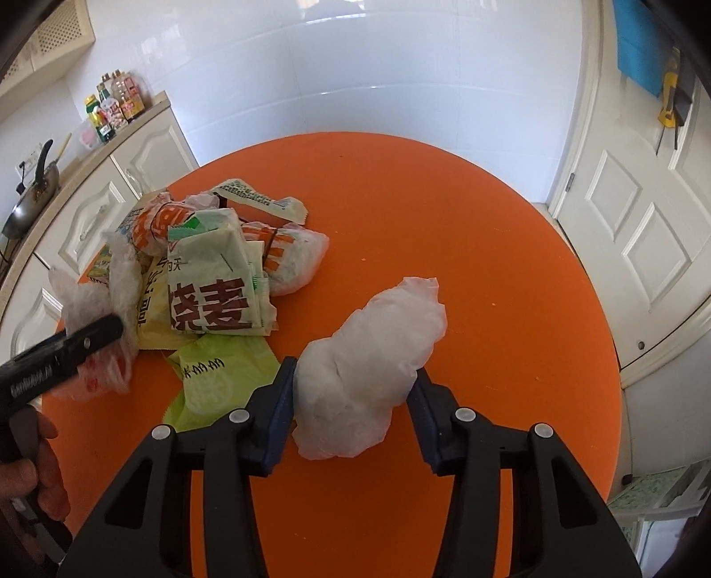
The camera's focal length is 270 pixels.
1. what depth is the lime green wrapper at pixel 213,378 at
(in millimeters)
122
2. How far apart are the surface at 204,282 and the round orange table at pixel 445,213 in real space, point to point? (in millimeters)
173
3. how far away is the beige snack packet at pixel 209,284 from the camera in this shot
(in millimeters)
137
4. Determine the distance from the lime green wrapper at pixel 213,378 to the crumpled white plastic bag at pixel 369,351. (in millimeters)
82
